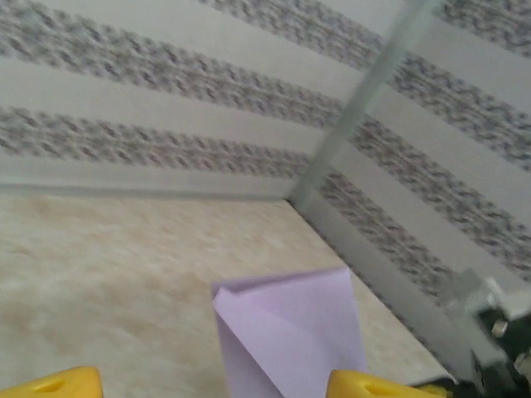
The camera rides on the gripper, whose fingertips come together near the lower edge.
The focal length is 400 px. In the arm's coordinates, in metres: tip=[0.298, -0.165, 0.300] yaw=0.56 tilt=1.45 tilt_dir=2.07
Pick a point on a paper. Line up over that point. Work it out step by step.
Paper: at (286, 327)
Where the gripper would land: below the picture
Gap right in the picture ≈ 0.080 m
Gap up in the picture ≈ 0.113 m
Picture right, in the arm's axes = (cos(yaw), sin(yaw)) = (cos(0.56), sin(0.56)) = (0.847, 0.531)
Picture up, in the arm's axes = (-sin(yaw), cos(yaw)) = (-0.531, 0.847)
Move = gap right × picture right + gap up × picture up = 0.080 × (0.847, 0.531) + 0.113 × (-0.531, 0.847) = (0.008, 0.138) m
Target = tip + move = (0.298, -0.165) + (0.008, 0.138) = (0.306, -0.027) m
Distance to move = √(0.008² + 0.138²) = 0.138 m
Lined up already (within 0.02 m)? 0.138 ≥ 0.02, so no
